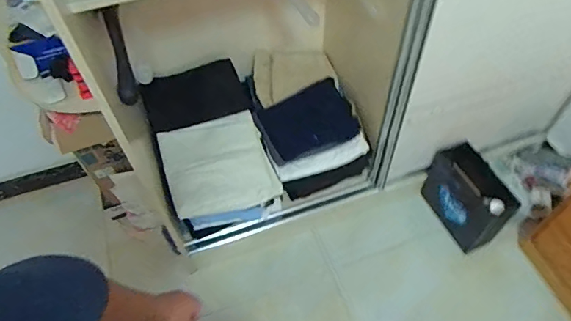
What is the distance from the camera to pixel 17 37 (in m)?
1.10

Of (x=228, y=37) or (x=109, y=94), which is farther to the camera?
(x=228, y=37)

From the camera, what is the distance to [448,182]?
5.642ft

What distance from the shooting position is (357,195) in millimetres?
1849

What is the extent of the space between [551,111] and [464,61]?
2.686ft

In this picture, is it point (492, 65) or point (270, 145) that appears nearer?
point (492, 65)

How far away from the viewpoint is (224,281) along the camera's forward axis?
6.128 ft

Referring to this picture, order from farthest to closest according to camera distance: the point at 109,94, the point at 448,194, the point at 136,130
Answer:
the point at 448,194 → the point at 136,130 → the point at 109,94

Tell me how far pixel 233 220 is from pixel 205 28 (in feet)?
2.60

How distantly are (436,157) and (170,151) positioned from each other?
107.2 cm

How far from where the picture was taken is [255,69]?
1826mm

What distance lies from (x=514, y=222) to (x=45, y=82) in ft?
6.00

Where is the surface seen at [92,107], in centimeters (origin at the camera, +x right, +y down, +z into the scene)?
(-50.9, -14.0, 111.6)

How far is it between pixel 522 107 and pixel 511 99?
14.7cm

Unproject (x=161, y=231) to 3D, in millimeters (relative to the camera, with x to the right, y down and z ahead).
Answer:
(-512, 293, 1752)

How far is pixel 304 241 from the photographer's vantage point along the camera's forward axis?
1.88 meters

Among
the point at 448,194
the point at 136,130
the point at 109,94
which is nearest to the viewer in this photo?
the point at 109,94

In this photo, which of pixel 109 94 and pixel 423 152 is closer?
pixel 109 94

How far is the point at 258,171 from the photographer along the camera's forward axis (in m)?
1.55

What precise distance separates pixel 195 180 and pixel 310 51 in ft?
2.76

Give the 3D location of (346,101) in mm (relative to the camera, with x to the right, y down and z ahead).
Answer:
(241, -235, 1684)

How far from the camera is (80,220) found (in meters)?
1.76

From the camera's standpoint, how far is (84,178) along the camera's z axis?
2251mm
